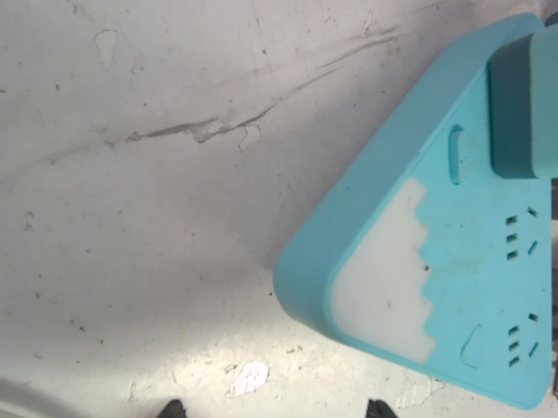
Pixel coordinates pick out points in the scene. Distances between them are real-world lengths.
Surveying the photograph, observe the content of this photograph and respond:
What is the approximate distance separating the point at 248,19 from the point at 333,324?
10.7 centimetres

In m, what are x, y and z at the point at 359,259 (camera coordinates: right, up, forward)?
(0.023, -0.013, 0.093)

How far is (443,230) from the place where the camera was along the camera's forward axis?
10.7 centimetres

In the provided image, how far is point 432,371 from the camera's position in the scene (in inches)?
4.26

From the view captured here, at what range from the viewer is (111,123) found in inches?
4.68

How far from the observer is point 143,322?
12.5 cm

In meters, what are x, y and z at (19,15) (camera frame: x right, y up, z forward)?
(-0.083, 0.057, 0.110)

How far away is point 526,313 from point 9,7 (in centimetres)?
21.1

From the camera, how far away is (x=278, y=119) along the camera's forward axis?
0.440 ft

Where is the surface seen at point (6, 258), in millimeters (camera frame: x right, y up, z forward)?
(-93, -16, 112)

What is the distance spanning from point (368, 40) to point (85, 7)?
0.105 meters

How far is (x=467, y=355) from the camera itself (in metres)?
0.115

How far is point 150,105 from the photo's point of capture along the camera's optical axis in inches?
4.79

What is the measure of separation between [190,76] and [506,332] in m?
0.150

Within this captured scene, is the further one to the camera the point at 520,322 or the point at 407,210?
the point at 520,322

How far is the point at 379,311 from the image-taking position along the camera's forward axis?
3.79 inches

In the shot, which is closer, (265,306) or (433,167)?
(433,167)

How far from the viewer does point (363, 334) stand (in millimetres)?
94

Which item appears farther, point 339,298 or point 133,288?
point 133,288

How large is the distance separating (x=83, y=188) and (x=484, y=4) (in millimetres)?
185

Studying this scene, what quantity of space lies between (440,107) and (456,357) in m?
0.081
